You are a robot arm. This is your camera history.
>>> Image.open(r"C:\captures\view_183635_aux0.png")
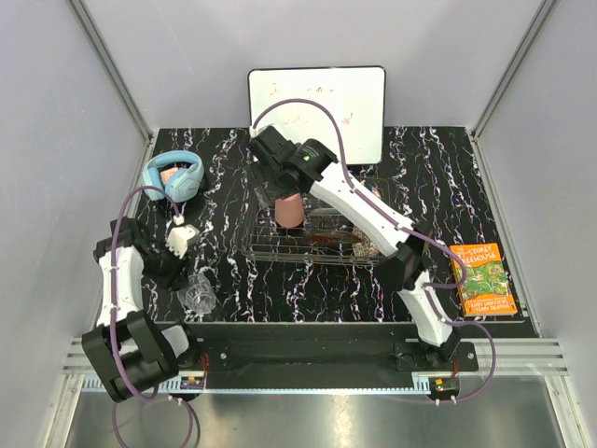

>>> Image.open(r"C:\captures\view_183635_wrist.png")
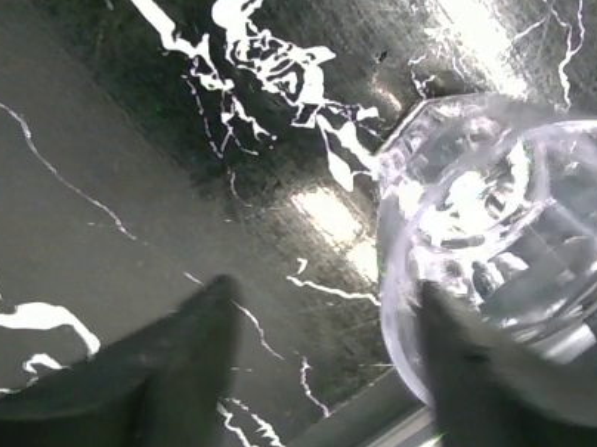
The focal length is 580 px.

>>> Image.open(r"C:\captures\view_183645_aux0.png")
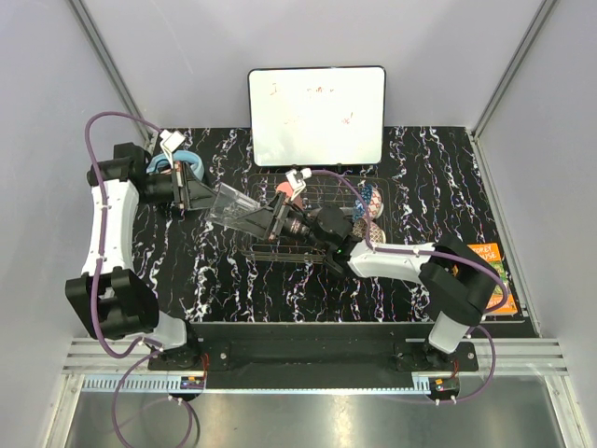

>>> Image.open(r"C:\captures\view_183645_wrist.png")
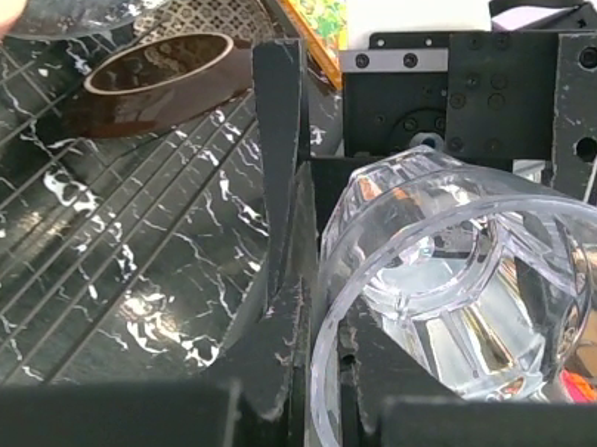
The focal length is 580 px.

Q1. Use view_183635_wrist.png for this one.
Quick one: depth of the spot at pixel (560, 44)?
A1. about 19.6 cm

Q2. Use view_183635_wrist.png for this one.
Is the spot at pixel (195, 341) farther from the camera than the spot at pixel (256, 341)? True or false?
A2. false

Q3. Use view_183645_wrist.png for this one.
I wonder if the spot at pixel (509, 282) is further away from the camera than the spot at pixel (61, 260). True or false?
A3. false

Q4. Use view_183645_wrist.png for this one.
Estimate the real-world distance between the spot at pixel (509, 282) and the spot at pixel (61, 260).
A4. about 35.2 cm

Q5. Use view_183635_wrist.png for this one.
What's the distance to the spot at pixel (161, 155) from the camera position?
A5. about 20.5 cm

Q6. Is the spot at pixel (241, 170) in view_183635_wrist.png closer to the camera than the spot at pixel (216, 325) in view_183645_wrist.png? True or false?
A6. true

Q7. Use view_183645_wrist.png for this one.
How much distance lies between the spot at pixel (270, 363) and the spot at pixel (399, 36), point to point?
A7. about 18.1 cm

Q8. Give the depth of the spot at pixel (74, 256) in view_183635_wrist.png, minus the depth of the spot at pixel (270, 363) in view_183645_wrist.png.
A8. 12.8 cm

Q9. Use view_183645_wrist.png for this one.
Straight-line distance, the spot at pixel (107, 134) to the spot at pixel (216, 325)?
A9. about 20.5 cm

